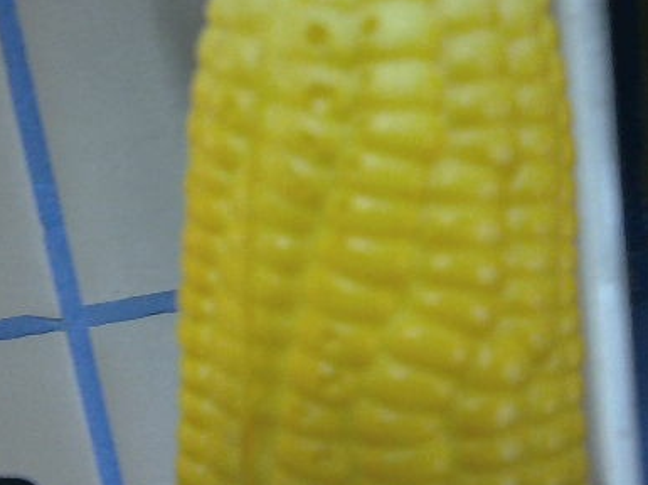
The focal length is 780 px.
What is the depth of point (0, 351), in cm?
31.8
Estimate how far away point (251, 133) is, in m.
0.093
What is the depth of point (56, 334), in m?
0.316
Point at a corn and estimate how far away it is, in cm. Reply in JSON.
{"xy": [379, 398], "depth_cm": 8.9}
